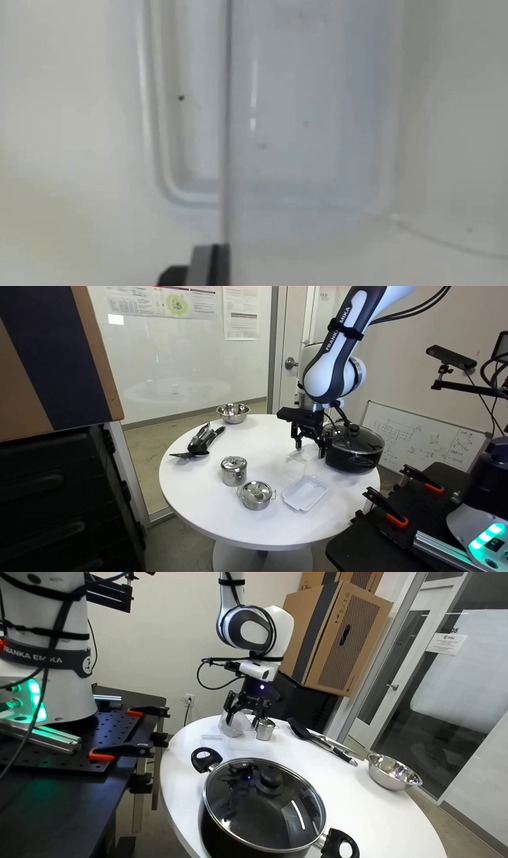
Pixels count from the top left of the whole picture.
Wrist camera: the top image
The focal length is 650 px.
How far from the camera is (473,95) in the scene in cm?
19.3

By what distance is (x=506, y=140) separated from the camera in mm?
196

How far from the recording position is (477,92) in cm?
19.3

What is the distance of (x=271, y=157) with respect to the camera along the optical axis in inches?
8.10

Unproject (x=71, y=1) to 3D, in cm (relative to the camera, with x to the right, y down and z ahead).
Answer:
(-7.6, -5.9, 28.1)

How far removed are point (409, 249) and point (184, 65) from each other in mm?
126

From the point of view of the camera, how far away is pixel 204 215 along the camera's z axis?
284 mm

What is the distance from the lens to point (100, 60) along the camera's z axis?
286 millimetres

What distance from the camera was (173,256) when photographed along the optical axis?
30.8 cm

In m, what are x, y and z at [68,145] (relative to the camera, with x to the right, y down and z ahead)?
(-0.085, 0.002, 0.300)

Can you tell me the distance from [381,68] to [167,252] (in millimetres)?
158

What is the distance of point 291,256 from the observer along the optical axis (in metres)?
0.214

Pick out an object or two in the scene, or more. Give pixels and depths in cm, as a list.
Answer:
- lid [190, 58]: 27.8 cm

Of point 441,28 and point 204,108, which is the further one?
point 204,108

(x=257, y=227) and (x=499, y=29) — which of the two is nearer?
(x=499, y=29)

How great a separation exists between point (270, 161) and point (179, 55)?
9.1 centimetres

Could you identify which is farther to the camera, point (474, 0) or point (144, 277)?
point (144, 277)
